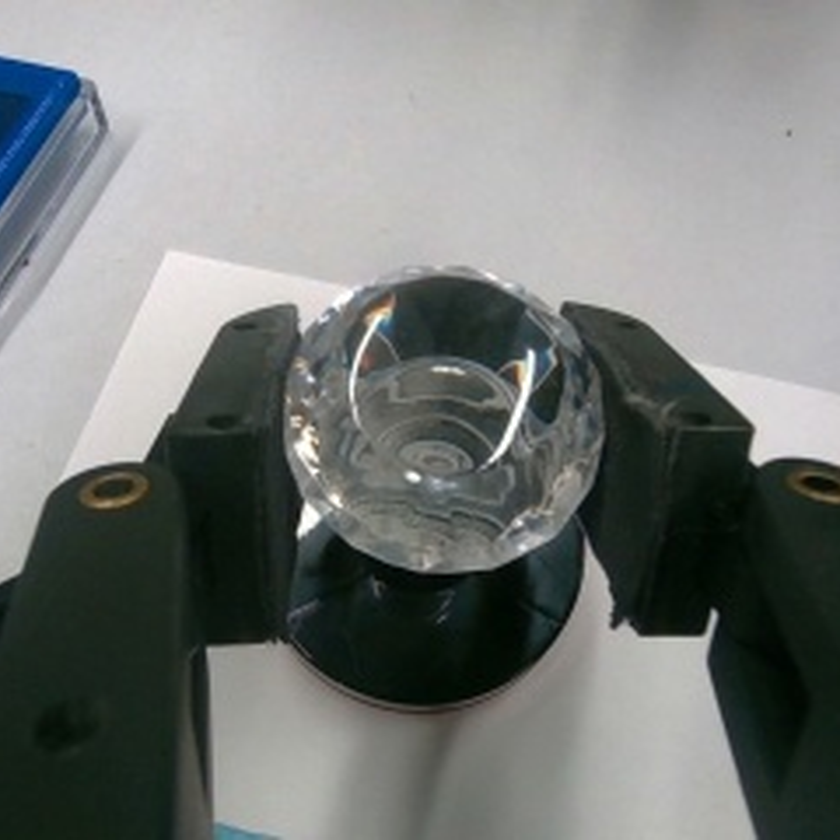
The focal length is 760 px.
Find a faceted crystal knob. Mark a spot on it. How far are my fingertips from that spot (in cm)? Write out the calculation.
Where the fingertips would meet: pixel (423, 387), depth ≈ 10.8 cm
Faceted crystal knob: pixel (442, 386), depth ≈ 9.1 cm
Ahead = object depth - fingertip depth = 9.1 - 10.8 = -1.7 cm
Right of the fingertips ≈ 0.2 cm
Down from the fingertips ≈ 0.1 cm
Total distance = √(ahead² + right² + down²) = √((-1.7)² + 0.2² + 0.1²) = 1.7 cm
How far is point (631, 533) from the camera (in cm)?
8.3
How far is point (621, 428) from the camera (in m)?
0.084
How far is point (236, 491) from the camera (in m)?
0.079
